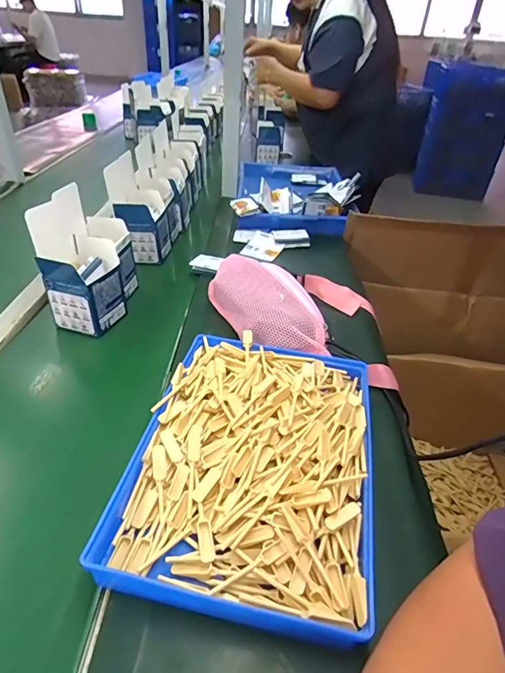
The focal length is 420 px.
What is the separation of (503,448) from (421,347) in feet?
1.01

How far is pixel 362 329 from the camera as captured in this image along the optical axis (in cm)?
70.5

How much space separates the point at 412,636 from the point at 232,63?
3.451ft

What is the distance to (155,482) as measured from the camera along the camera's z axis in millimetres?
411

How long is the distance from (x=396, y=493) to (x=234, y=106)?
2.981ft

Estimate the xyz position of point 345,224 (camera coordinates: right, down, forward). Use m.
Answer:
(0.205, -0.247, 0.931)

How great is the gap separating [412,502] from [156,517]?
26.0 centimetres

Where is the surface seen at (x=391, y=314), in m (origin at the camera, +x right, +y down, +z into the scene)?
(0.355, -0.057, 1.080)

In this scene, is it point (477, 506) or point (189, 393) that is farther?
point (477, 506)

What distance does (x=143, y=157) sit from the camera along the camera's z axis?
39.63 inches

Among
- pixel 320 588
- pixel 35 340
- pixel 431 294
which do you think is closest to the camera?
pixel 320 588

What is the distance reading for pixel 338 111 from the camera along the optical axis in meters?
1.40

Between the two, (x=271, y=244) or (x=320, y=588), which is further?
(x=271, y=244)

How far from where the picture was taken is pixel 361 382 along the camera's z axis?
21.31 inches

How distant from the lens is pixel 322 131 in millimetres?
1497

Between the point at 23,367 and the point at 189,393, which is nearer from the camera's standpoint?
the point at 189,393

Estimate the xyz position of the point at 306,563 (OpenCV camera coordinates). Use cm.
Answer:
(4.5, 19.1, 35.4)

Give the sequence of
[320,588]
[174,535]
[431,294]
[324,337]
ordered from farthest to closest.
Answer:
1. [431,294]
2. [324,337]
3. [174,535]
4. [320,588]

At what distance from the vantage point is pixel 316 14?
4.165 feet

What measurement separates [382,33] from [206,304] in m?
1.17

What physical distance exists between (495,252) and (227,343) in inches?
27.72

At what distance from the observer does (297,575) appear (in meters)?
0.35

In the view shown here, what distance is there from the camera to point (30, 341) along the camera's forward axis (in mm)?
1149
